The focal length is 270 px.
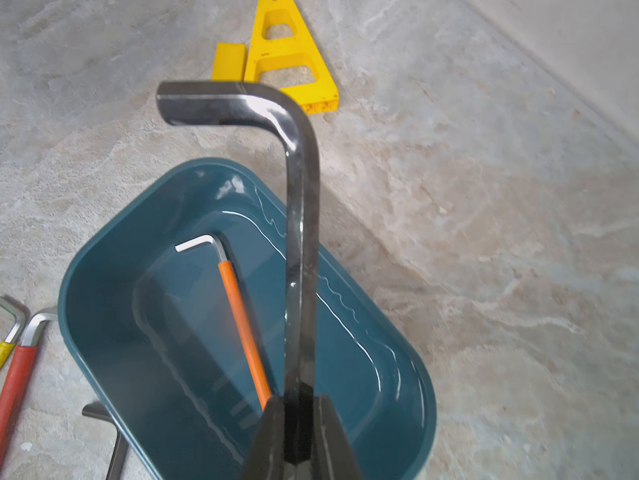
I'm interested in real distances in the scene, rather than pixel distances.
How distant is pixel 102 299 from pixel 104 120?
0.19 m

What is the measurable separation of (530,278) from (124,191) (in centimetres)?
39.9

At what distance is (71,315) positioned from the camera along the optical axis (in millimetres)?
171

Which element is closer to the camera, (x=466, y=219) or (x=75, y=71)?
(x=466, y=219)

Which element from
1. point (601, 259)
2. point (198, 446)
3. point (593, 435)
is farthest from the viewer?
point (601, 259)

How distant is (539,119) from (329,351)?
0.30 m

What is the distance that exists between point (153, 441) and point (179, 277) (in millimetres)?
119

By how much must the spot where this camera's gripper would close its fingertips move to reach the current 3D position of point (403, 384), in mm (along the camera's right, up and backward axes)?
(71, -50, -118)

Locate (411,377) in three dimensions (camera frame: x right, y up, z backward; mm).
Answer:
(64, -91, -193)

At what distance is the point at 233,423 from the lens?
212 millimetres

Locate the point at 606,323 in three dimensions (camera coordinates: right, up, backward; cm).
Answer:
(25.0, -6.8, -25.5)

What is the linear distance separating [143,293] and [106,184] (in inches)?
4.75

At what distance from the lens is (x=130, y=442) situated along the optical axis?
6.38 inches

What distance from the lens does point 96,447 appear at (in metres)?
0.21

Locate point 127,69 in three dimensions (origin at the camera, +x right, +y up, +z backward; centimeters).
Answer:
(-21.8, 17.9, -29.5)

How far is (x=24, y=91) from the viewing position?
0.931 feet

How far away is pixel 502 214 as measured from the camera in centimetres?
27.4

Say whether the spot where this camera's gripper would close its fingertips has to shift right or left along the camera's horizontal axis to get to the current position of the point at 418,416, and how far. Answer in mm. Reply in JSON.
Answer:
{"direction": "right", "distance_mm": 74}

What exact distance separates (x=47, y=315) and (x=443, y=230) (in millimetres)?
374

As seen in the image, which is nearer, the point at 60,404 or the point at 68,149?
the point at 60,404

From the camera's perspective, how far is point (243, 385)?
220 millimetres

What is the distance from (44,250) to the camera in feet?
0.80

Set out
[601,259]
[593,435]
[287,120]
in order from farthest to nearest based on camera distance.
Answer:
[601,259]
[593,435]
[287,120]

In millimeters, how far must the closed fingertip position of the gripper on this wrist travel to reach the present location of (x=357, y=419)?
154

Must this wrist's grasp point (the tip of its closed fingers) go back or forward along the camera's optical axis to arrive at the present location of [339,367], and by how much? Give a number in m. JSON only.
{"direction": "forward", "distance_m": 0.133}

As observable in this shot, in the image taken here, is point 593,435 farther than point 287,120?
Yes

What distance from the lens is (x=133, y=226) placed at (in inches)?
8.13
